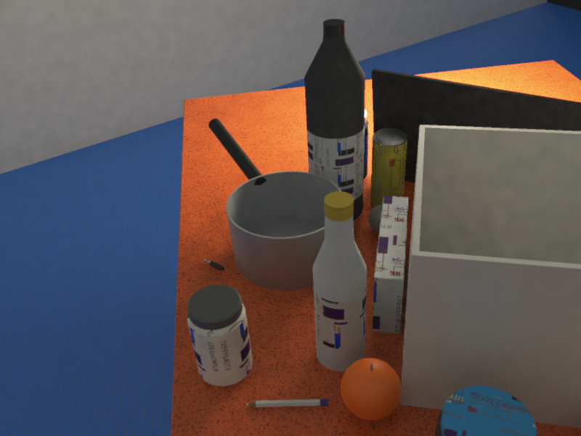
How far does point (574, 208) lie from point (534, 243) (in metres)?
0.07

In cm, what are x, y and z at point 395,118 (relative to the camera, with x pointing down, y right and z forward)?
(-16.2, 17.2, 97.6)

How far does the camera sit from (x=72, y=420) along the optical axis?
163.2 centimetres

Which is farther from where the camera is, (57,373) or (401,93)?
(57,373)

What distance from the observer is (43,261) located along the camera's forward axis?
7.240 ft

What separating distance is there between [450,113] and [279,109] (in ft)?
1.60

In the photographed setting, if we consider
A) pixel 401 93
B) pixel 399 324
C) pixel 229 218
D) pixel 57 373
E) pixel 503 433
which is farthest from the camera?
pixel 57 373

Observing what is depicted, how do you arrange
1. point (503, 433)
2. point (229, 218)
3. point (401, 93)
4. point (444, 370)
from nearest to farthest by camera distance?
1. point (503, 433)
2. point (444, 370)
3. point (229, 218)
4. point (401, 93)

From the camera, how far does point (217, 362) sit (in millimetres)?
682

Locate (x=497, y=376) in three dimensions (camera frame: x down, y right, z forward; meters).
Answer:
(0.165, 0.216, 0.621)

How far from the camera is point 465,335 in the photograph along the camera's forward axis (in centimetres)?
59.5

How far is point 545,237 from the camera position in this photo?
807mm

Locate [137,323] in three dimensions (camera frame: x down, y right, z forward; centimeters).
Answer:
(33.8, -49.2, 192.0)

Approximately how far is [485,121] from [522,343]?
1.354 feet

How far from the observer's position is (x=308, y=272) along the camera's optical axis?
82.7 cm

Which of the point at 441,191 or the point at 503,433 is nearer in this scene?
the point at 503,433

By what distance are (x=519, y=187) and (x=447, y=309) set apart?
271 millimetres

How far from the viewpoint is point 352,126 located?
0.87 metres

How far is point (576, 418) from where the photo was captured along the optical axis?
63.4cm

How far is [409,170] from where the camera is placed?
3.383 feet

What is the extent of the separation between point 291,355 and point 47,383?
1263mm

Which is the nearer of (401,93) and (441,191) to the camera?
(441,191)

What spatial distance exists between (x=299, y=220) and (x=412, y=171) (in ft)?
0.73
